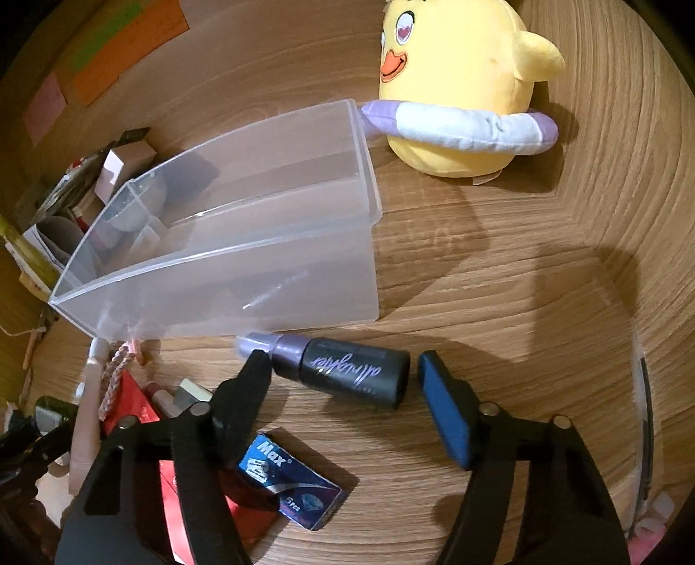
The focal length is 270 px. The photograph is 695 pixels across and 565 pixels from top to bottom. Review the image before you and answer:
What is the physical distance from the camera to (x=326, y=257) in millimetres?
96

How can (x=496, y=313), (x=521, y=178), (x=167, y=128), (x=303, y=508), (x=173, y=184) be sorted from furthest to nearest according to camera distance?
1. (x=167, y=128)
2. (x=173, y=184)
3. (x=521, y=178)
4. (x=496, y=313)
5. (x=303, y=508)

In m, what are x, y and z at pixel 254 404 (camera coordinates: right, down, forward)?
(-0.031, 0.041, 0.085)

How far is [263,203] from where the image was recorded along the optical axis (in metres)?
0.235

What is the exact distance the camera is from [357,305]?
128mm

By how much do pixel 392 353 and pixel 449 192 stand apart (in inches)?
5.86

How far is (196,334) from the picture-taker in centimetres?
15.6

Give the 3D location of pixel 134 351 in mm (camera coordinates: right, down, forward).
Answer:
(-157, 47, 154)

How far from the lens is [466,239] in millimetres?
164

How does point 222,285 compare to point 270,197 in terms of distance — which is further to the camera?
point 270,197

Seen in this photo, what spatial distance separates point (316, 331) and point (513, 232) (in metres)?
0.149

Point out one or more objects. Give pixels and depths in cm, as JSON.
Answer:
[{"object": "dark bottle", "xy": [348, 370], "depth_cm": 10.8}]

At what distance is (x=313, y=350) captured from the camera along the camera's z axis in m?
0.117

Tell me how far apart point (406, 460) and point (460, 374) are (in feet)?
0.157

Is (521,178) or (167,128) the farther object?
(167,128)

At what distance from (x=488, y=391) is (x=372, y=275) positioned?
0.078 m

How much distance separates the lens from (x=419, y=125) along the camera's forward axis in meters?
0.125

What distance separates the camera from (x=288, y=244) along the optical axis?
0.089 metres
